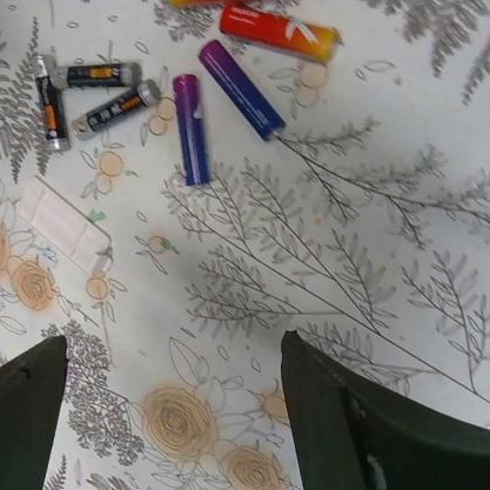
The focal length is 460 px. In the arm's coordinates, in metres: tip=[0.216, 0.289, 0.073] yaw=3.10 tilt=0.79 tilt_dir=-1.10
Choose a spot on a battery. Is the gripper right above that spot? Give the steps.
Battery: pixel (145, 94)
Spot straight below the gripper: (235, 307)
Offset right in the picture ≈ -0.038 m
Offset up in the picture ≈ 0.088 m
Picture right, in the arm's axes = (cos(yaw), sin(yaw)) = (cos(3.10), sin(3.10)) = (-0.999, 0.042)
Picture up, in the arm's axes = (-sin(yaw), cos(yaw)) = (-0.042, -0.999)
Move = offset right · picture right + offset up · picture up = -0.038 · (-0.999, 0.042) + 0.088 · (-0.042, -0.999) = (0.034, -0.090) m
Goal = tip + move = (0.216, 0.289) + (0.034, -0.090) = (0.250, 0.199) m
Distance to move = √(0.034² + (-0.090)²) = 0.096 m
Lined up (within 0.02 m)? 0.096 ≥ 0.02, so no
